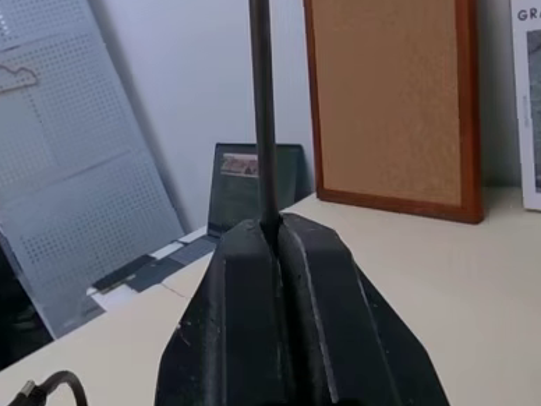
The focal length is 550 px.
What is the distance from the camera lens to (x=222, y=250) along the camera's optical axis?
82mm

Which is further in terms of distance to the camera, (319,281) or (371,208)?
(371,208)

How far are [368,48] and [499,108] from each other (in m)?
0.175

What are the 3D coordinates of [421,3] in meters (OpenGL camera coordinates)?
(0.174, 0.232, -0.646)

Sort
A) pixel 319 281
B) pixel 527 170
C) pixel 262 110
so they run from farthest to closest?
1. pixel 527 170
2. pixel 262 110
3. pixel 319 281

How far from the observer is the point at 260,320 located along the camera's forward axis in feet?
0.223

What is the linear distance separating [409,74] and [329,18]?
0.148m

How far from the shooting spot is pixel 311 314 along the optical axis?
0.229ft

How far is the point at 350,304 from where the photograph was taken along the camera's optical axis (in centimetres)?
7.1

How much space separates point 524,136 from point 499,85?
0.079 meters

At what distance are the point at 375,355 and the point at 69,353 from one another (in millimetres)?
662

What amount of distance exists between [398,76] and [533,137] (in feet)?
0.559

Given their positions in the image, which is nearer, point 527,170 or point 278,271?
point 278,271

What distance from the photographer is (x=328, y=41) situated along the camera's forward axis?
0.767 m

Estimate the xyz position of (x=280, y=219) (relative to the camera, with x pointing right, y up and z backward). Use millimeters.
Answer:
(2, -3, -96)

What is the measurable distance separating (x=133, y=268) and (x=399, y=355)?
3.971 feet

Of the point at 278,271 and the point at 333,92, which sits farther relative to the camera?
the point at 333,92

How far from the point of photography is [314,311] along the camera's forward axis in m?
0.070

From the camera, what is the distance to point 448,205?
68.7cm

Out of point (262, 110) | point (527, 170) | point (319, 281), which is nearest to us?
point (319, 281)

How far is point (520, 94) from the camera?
2.034ft

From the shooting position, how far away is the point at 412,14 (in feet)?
2.162

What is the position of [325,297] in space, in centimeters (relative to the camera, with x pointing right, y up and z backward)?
(0.7, -1.2, -7.2)
